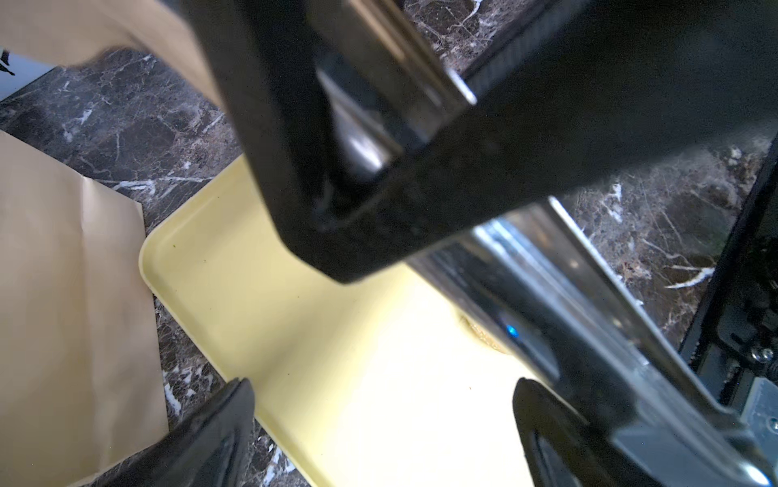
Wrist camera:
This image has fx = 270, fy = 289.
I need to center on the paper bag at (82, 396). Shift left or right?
left

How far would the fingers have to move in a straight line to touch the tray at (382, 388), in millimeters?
150

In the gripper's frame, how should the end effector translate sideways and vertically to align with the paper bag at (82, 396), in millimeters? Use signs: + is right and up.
(-196, -78)

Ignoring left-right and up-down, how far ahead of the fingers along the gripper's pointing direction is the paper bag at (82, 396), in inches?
2.0

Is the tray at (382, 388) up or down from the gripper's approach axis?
down

